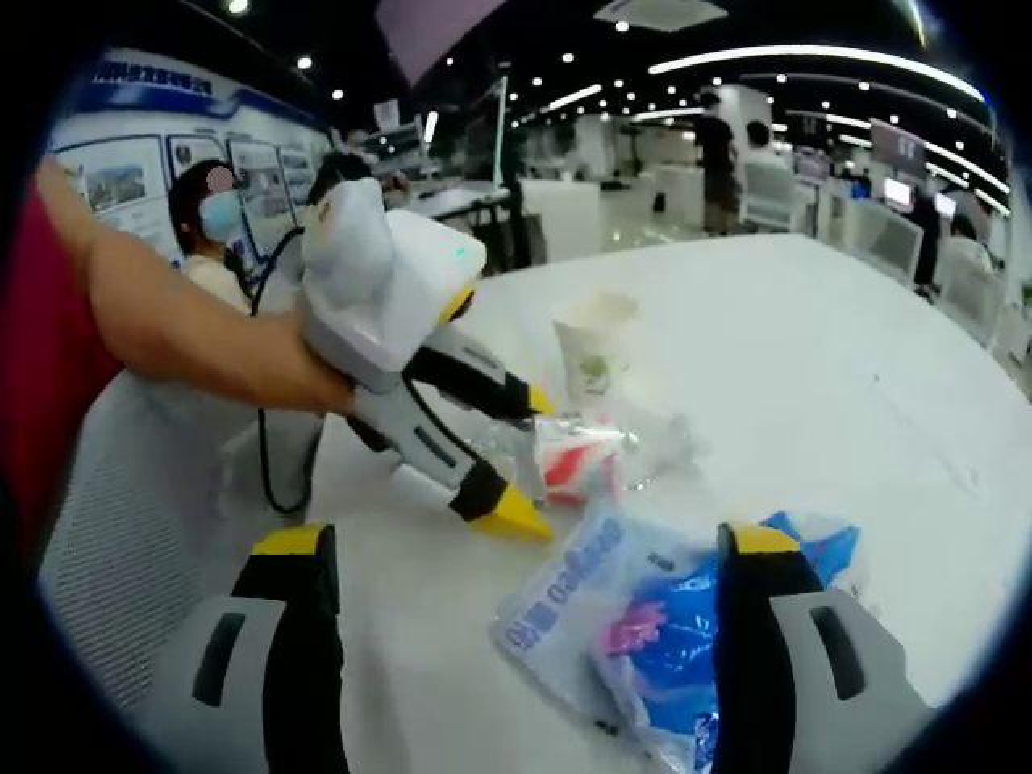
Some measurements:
Would a 10 cm slot accommodate the paper cup widthwise?
Answer:
yes
how long the paper cup in real life
In centimetres, please.
Answer:
8 cm
Tell me the distance from the viewpoint to the paper cup. In centimetres, please.
Answer:
26 cm
